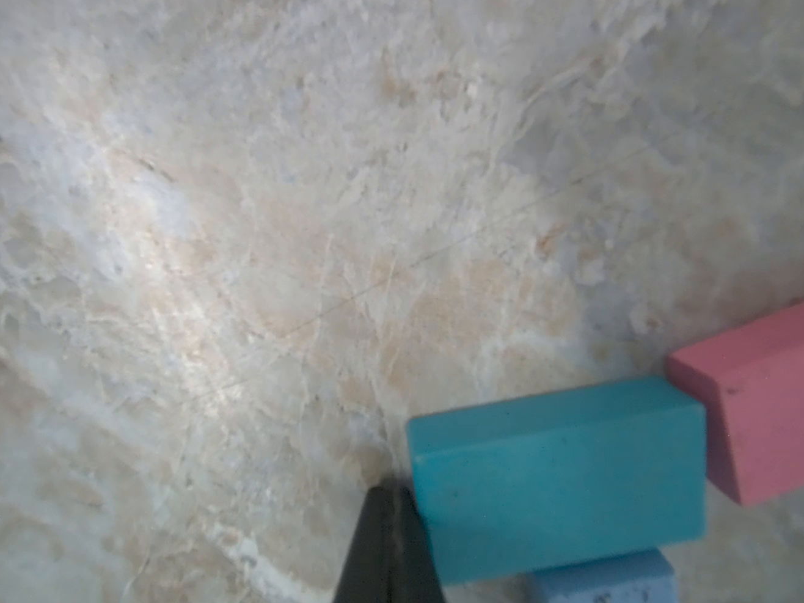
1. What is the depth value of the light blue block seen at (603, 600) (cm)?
8.7 centimeters
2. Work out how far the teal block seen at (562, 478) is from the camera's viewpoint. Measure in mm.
83 millimeters
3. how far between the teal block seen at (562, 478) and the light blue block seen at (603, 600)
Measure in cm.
2.8 centimeters
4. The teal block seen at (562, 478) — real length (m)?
0.060 meters
